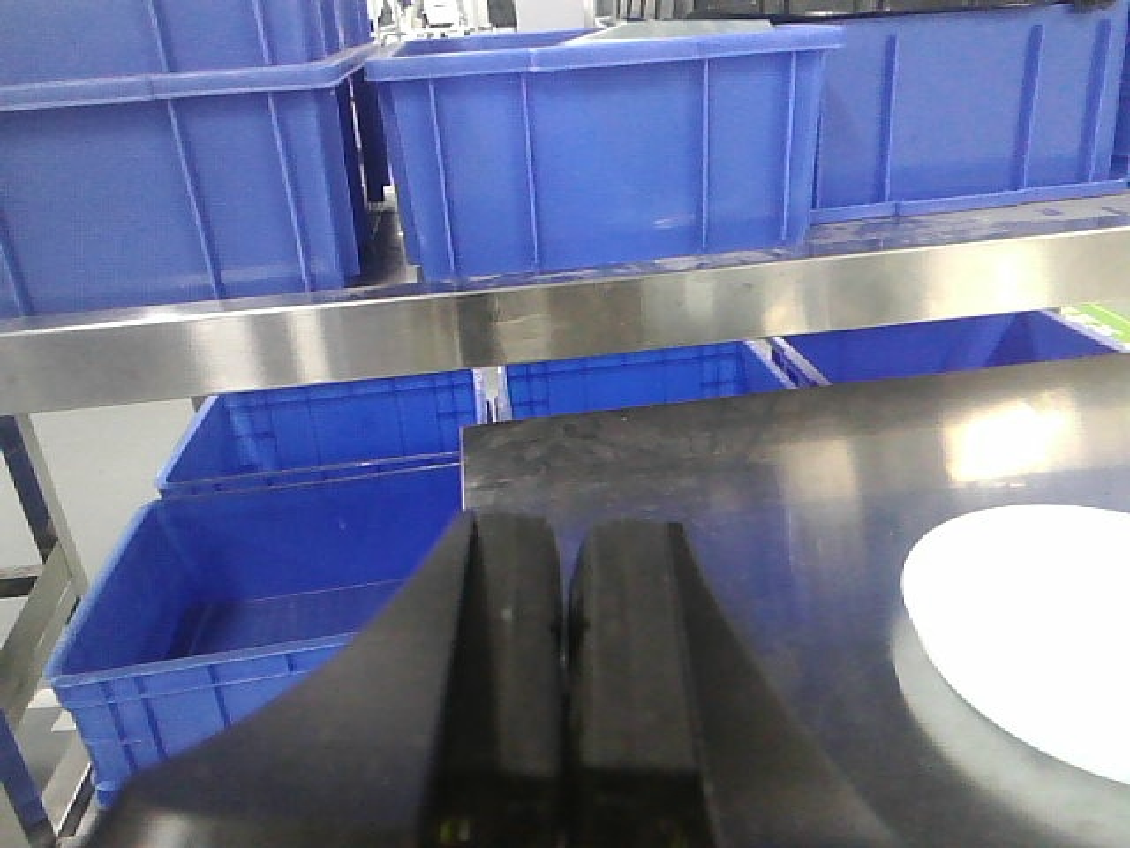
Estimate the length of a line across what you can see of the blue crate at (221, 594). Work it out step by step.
True span: about 50.2 cm
Edges: (58, 698), (418, 470)
Span in the image = sqrt((418 - 58)^2 + (698 - 470)^2) = 426 px
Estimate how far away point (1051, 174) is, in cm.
81.8
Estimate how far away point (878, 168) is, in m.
0.799
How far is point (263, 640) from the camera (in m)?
1.164
